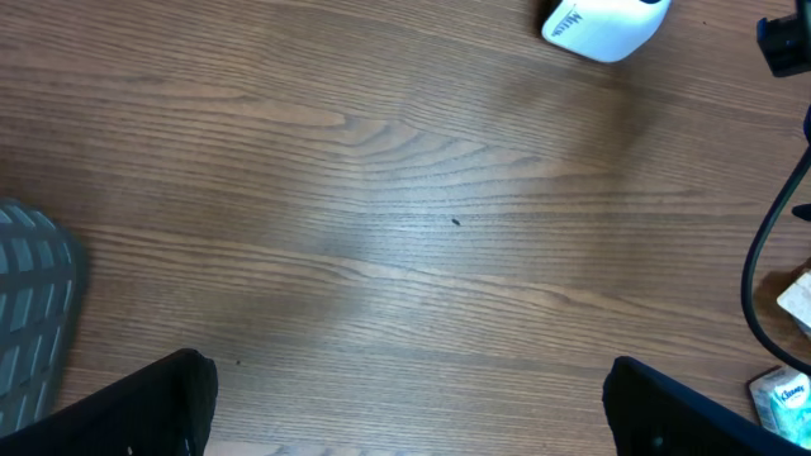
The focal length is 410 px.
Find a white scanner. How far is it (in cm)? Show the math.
Location: (601, 29)
Edge pixels: (542, 31), (655, 31)
Span in the image = 655 − 542 = 113 px
Physical span ≈ 9.4 cm
Distance from the camera = focal length × physical span ÷ span in the image = 410 × 9.4 ÷ 113 = 34.1 cm
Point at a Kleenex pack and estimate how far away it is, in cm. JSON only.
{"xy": [778, 390], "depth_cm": 41.6}
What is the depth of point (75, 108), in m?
0.314
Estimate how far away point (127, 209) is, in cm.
32.1
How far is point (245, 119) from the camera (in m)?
0.339
